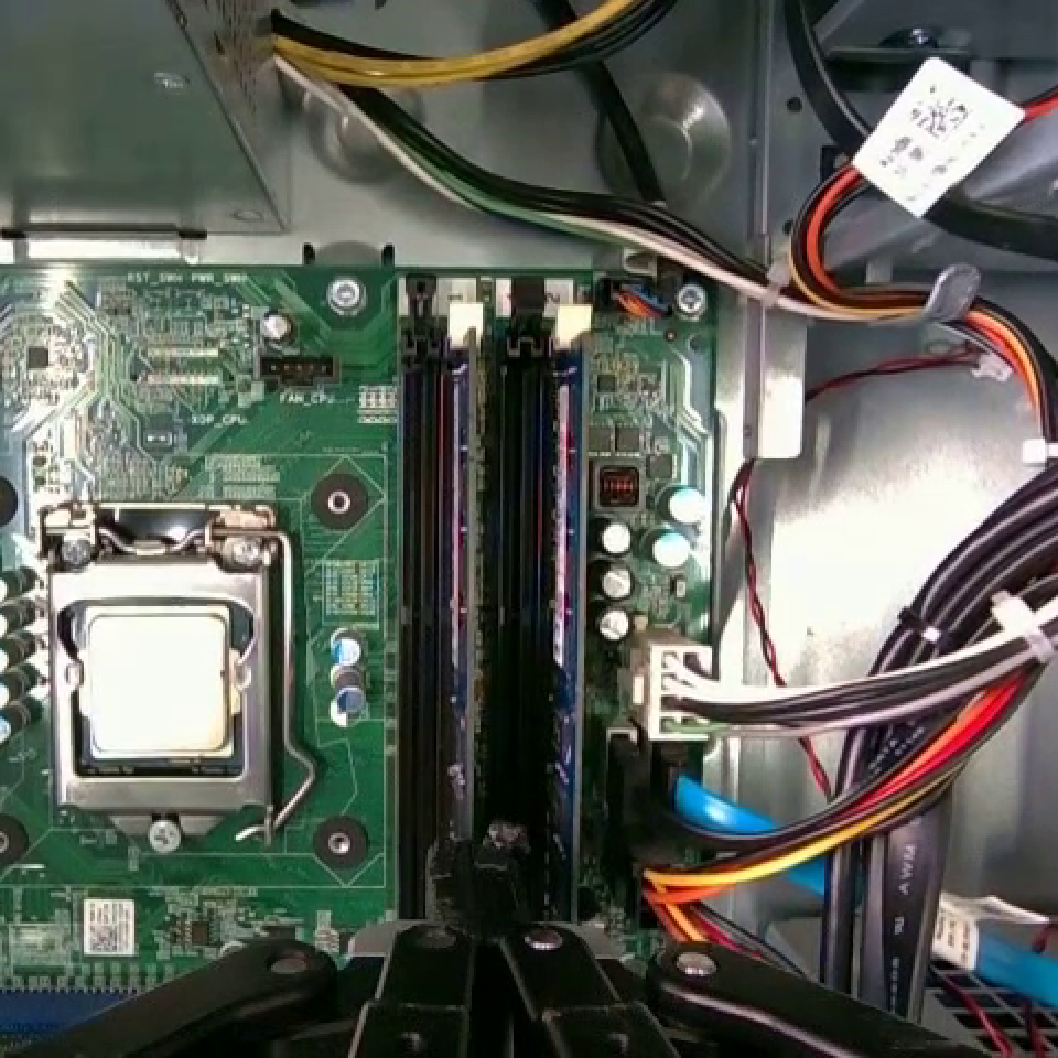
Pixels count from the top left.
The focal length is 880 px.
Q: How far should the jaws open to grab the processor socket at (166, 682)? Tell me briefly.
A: The real width of the processor socket at (166, 682) is roughly 4.8 centimeters.
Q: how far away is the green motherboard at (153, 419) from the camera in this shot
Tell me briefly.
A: The estimated depth of the green motherboard at (153, 419) from the camera is 18.6 centimeters.
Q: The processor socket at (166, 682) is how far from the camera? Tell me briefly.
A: The processor socket at (166, 682) lies at roughly 18.4 centimeters from the camera.
